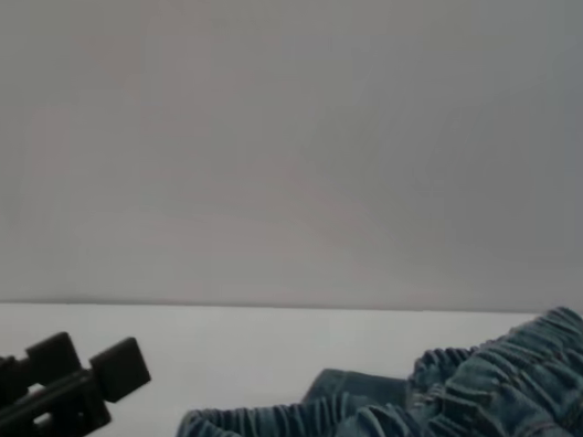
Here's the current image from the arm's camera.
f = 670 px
Input: Say the depth of the plain grey wall located at column 282, row 129. I need it in centimeters. Digits only.
Output: 35
Input: Range to the point at column 395, row 34? I need it in centimeters. Digits only.
Output: 29
Input: Of the point at column 6, row 120 and the point at column 8, row 350, which sits deeper in the scene?
Output: point at column 8, row 350
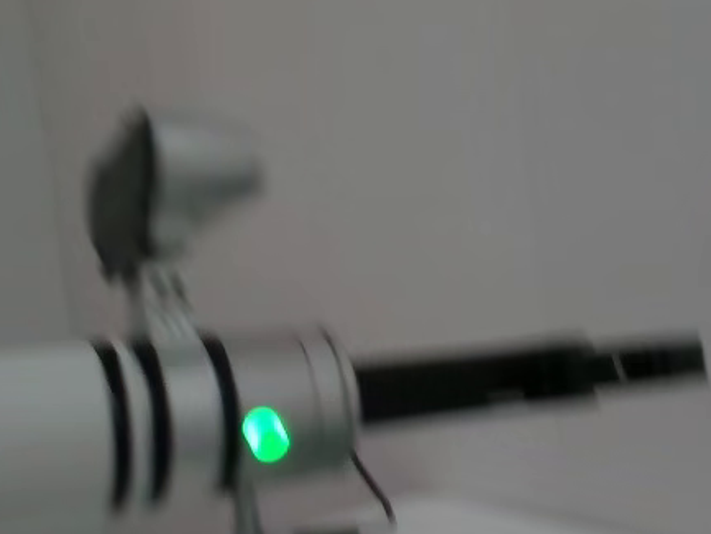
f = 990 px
Input: Say the depth of the point at column 207, row 262. I need it in centimeters. Digits only.
Output: 110
Input: Range to the point at column 603, row 114? I need it in centimeters. Digits only.
Output: 61
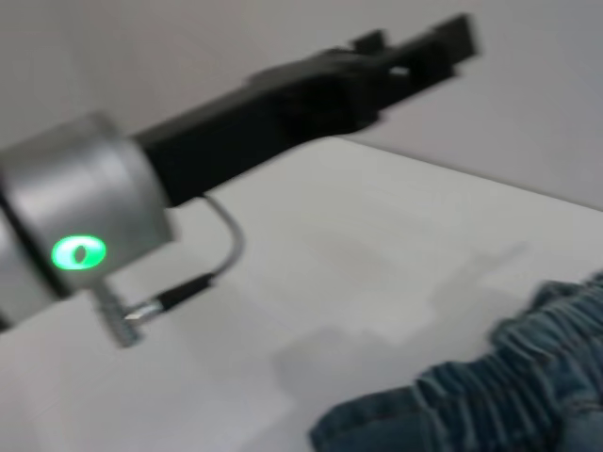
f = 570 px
Input: Say the depth of the point at column 79, row 55. I need it in centimeters. Digits only.
Output: 94
Input: Range to the point at column 385, row 306? I need it in centimeters. Digits only.
Output: 41
